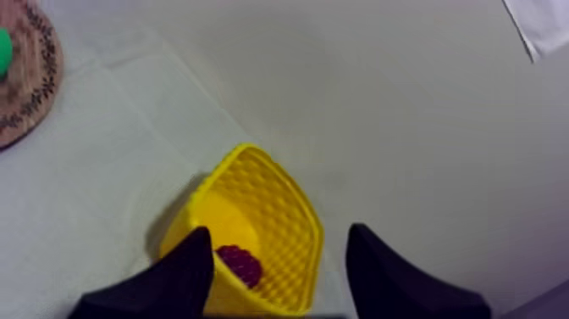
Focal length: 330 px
Question: Which has the lower depth value, the spot at pixel <474, 156> or the spot at pixel <124, 43>? Answer in a sentence.
Answer: It looks like the spot at pixel <124, 43> is nearer.

Question: Which has the lower depth value, the spot at pixel <487, 40> or the spot at pixel <41, 182>? Answer in a sentence.
Answer: It looks like the spot at pixel <41, 182> is nearer.

Question: Which has the lower depth value, the spot at pixel <348, 112> or the spot at pixel <244, 152>? Answer in a sentence.
Answer: It looks like the spot at pixel <244, 152> is nearer.

Question: depth of the spot at pixel <486, 32>
Tell me briefly.
Answer: Looks like 48.8cm.

